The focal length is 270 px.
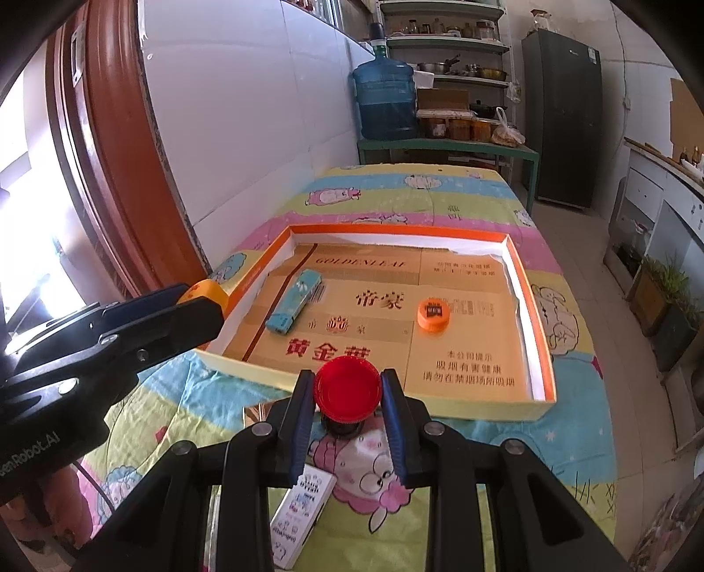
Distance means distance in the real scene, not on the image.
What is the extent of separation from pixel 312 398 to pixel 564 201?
2407 mm

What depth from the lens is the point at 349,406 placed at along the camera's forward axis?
0.360 feet

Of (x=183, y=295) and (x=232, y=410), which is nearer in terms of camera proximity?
(x=183, y=295)

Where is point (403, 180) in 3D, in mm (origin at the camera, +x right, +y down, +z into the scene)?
(125, -293, 564)

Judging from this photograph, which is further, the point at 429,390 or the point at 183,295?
the point at 429,390

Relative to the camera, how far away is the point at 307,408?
96mm

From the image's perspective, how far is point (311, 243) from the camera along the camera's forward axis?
14.77 inches

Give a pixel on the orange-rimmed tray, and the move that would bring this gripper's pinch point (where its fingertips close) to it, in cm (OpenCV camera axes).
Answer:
[541, 348], offset (15.1, -0.4, 4.4)

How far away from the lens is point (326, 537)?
0.408 ft

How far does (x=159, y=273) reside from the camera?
0.971 ft

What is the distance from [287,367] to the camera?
0.749 feet

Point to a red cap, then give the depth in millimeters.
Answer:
(348, 387), 113 millimeters

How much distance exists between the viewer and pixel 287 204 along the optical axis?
53.1 cm

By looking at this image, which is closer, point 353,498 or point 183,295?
point 183,295

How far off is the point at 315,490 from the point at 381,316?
16.2 centimetres

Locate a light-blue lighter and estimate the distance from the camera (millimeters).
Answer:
(293,307), 262 millimeters

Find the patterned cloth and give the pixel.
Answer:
(568, 436)

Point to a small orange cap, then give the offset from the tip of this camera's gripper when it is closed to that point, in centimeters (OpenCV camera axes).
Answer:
(434, 315), offset (7.4, -3.0, 10.0)

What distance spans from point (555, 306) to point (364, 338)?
21.4cm

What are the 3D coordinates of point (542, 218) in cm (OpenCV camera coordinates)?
(131.2, -60.4, 142.0)

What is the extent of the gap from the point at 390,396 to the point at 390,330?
14.6 cm

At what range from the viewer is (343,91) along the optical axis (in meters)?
0.806
